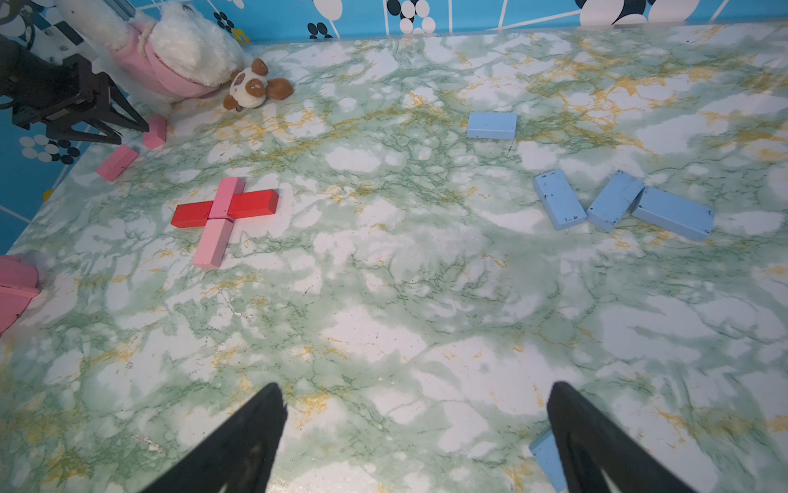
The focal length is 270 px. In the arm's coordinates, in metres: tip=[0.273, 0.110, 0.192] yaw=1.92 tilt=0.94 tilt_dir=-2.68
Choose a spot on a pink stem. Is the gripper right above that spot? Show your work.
Pink stem: at (214, 243)
Where the gripper would land: (439, 392)
Error right in the picture ≈ -0.282 m
Error up in the picture ≈ 0.154 m
Picture right, in the arm's axes = (cos(yaw), sin(yaw)) = (cos(1.92), sin(1.92)) = (-0.342, 0.940)
Picture up, in the arm's axes = (-sin(yaw), cos(yaw)) = (-0.940, -0.342)
Move = error right × picture right + error up × picture up = -0.282 × (-0.342, 0.940) + 0.154 × (-0.940, -0.342) = (-0.048, -0.318) m
Target = tip + move = (0.273, 0.110) + (-0.048, -0.318) = (0.225, -0.208) m
Length of the move = √((-0.048)² + (-0.318)²) = 0.322 m
Lined up (within 0.02 m)? 0.322 ≥ 0.02, so no
